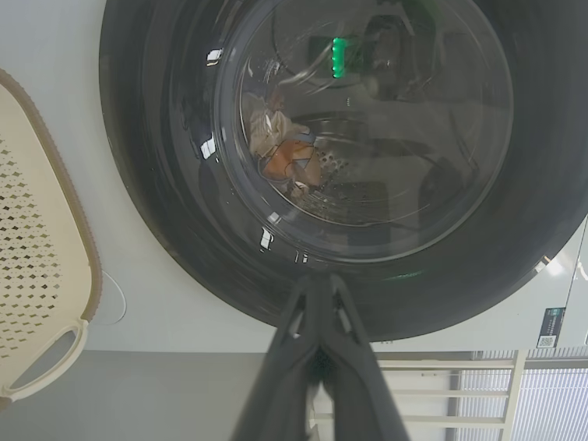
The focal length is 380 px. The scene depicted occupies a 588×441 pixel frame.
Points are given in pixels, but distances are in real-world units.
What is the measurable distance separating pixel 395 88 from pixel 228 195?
20.5cm

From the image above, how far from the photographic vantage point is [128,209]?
18.10 inches

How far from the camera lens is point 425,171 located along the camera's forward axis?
39.2 centimetres

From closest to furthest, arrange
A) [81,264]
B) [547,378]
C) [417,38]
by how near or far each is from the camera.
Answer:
1. [417,38]
2. [81,264]
3. [547,378]

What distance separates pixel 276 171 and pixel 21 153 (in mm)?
267

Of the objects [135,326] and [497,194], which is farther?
[135,326]

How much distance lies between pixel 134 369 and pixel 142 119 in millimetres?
548

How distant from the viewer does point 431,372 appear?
0.622 metres

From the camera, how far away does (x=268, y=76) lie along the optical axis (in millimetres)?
398

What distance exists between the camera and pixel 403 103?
0.376m

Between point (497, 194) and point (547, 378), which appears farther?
point (547, 378)

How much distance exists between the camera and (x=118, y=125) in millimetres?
381

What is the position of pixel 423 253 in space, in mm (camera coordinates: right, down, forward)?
(144, 37, 408)

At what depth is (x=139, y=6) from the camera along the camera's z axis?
1.103 ft

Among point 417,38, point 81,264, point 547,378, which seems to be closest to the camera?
point 417,38

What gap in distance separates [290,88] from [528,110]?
0.231m

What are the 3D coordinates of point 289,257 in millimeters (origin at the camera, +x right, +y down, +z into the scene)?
(-4, 43, 436)

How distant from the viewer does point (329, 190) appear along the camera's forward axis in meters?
0.429

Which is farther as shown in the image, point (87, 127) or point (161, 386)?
point (161, 386)

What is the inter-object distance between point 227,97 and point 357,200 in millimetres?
177

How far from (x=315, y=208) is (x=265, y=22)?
0.635 ft

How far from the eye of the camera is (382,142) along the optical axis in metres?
0.397

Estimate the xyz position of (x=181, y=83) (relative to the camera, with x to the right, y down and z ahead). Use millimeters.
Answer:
(-102, -125, 366)
